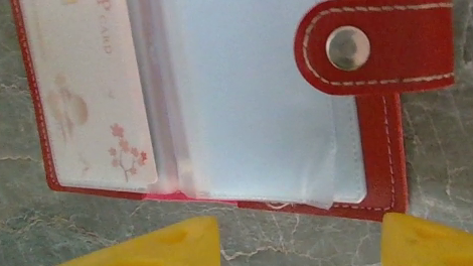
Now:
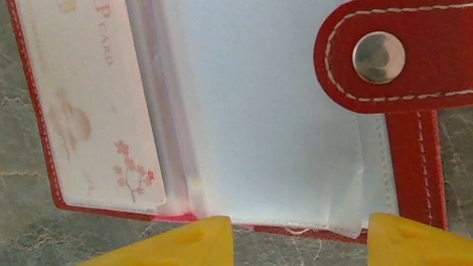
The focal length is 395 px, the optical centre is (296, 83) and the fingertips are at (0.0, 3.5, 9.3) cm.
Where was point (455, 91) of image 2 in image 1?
[411, 78]
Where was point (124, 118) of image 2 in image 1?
[120, 103]
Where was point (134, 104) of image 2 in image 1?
[130, 90]
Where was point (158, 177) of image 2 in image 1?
[150, 158]
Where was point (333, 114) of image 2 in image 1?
[309, 96]
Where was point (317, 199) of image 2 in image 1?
[295, 176]
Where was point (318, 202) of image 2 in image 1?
[296, 178]
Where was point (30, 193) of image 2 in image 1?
[22, 177]
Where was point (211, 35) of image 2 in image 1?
[204, 28]
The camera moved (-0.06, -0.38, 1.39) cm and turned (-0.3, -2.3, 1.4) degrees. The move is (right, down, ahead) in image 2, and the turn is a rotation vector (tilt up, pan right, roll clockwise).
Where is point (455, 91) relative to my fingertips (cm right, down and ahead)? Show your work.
Same point in image 1: (411, 78)
Lens distortion: small
Corrected for the turn = (411, 78) rotated by (0.3, 2.3, -1.4) degrees = (428, 73)
Shift in x = 428 - 455 = -27 px
Pixels from centre = 428 - 296 = 132 px
Depth = (focal length · move right - pixels from centre · move ahead) / shift = (395 · (-0.06) - 132 · 1.39) / (-27) = (-23.7 - 183.48) / (-27) = -207.18 / (-27) = 7.7 cm
Right of the camera = (x - centre x) · depth / focal length = (455 - 296) · 7.7 / 395 = 3.1 cm
Down from the camera = (y - centre y) · depth / focal length = (91 - 83) · 7.7 / 395 = 0.2 cm
Offset = (right, down, depth) - fingertips = (3.1, 0.2, 7.7) - (0.0, 3.5, 9.3) = (3.1, -3.3, -1.6) cm
Is that point where the fingertips would close? no
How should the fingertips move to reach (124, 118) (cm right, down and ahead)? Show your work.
Same point in image 1: (120, 103)
Lens distortion: small
Corrected for the turn = (120, 103) rotated by (0.3, 2.3, -1.4) degrees = (139, 105)
Shift in x = 139 - 124 = 15 px
Pixels from centre = 139 - 296 = -157 px
Depth = (focal length · move right - pixels from centre · move ahead) / shift = (395 · (-0.06) - (-157) · 1.39) / 15 = (-23.7 - (-218.23)) / 15 = 194.53 / 15 = 13.0 cm
Right of the camera = (x - centre x) · depth / focal length = (124 - 296) · 13.0 / 395 = -5.7 cm
Down from the camera = (y - centre y) · depth / focal length = (118 - 83) · 13.0 / 395 = 1.2 cm
Offset = (right, down, depth) - fingertips = (-5.7, 1.2, 13.0) - (0.0, 3.5, 9.3) = (-5.7, -2.3, 3.7) cm
Is that point where the fingertips would close? no
